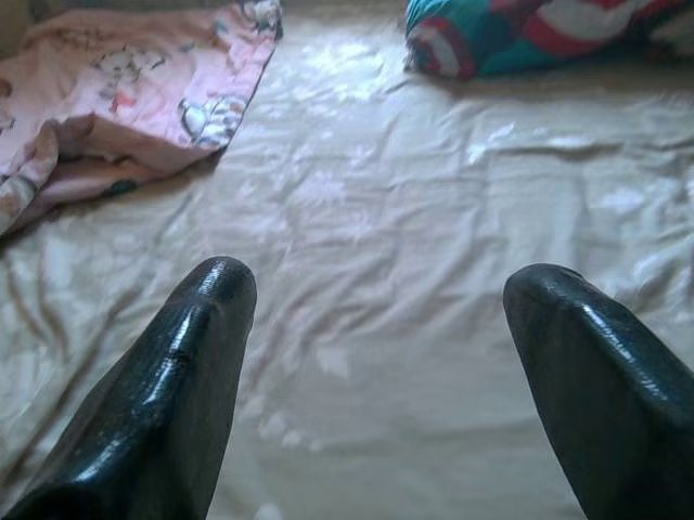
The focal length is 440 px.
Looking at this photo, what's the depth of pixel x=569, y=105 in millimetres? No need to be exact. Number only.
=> 800
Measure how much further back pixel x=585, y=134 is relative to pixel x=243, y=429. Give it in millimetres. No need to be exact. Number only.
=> 335
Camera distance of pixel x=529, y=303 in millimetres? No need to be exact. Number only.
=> 92
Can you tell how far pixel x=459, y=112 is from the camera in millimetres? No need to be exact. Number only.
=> 808
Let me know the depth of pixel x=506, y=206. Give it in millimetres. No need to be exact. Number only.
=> 610
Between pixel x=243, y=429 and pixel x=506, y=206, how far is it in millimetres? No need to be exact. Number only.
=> 448
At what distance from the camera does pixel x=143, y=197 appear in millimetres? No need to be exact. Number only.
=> 658
